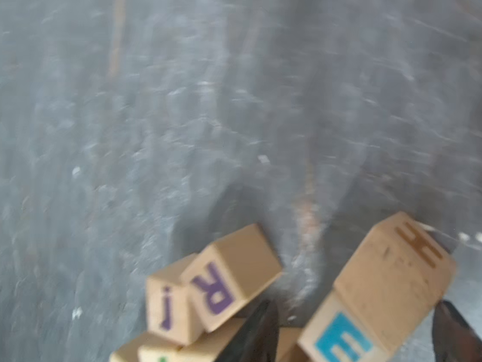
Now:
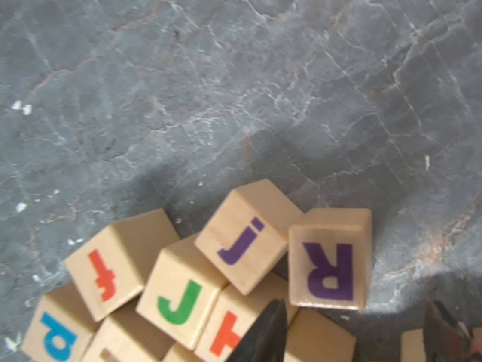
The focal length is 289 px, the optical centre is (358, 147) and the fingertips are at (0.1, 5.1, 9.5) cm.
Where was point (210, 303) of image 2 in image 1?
out of view
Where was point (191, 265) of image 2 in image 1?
[154, 346]
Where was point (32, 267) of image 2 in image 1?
out of view
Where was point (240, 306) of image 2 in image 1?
[191, 355]
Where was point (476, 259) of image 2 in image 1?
[337, 201]
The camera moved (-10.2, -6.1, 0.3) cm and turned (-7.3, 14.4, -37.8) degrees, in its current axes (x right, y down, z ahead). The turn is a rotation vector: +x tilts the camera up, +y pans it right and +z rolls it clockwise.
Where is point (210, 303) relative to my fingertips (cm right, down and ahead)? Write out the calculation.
Match in image 1: out of view, so can't triangulate
Estimated depth ≈ 11.6 cm
Right of the camera ≈ -5.9 cm
Down from the camera ≈ 5.8 cm
Offset = (right, down, depth) - fingertips = (-5.9, 5.8, 11.6) - (0.1, 5.1, 9.5) = (-6.0, 0.7, 2.1) cm
Between the fingers? no
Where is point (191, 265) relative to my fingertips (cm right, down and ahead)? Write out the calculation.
Match in image 1: (154, 346)
Lens distortion: small
With the camera's turn undone = (154, 346) rotated by (7.3, -14.4, 37.8) degrees = (-61, 121)
Disparity in x = -61 - 191 = -252 px
Pixels from centre = -61 - 358 = -419 px
Depth = (focal length × move right - pixels from centre × move ahead) / disparity = (289 × (-10.2) - (-419) × 0.3) / (-252) = (-2947.8 - (-125.7)) / (-252) = -2822.1 / (-252) = 11.2 cm
Right of the camera ≈ -6.4 cm
Down from the camera ≈ 4.2 cm
Offset = (right, down, depth) - fingertips = (-6.4, 4.2, 11.2) - (0.1, 5.1, 9.5) = (-6.5, -0.9, 1.7) cm
Between the fingers? no
